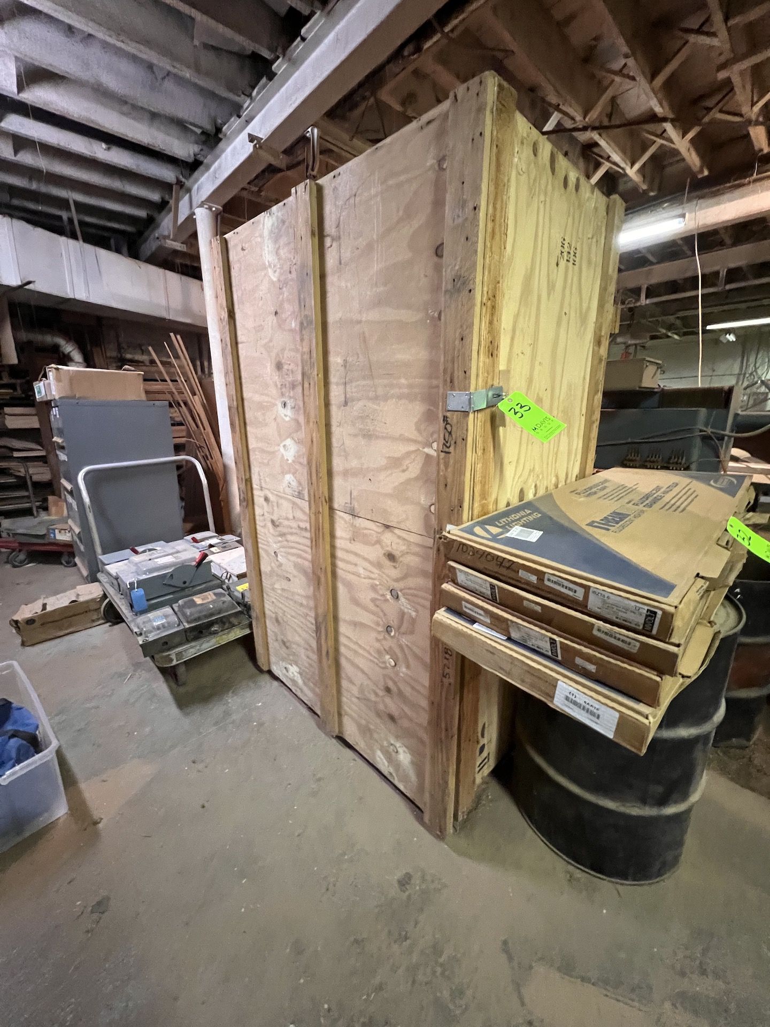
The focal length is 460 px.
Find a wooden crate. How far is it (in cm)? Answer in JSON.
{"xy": [384, 428], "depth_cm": 149.4}
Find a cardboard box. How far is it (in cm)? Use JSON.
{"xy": [618, 548], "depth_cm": 107.9}
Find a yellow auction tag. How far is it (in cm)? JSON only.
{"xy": [531, 416], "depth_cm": 121.1}
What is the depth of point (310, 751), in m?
2.076
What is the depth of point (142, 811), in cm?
181.6
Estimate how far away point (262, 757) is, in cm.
205.0
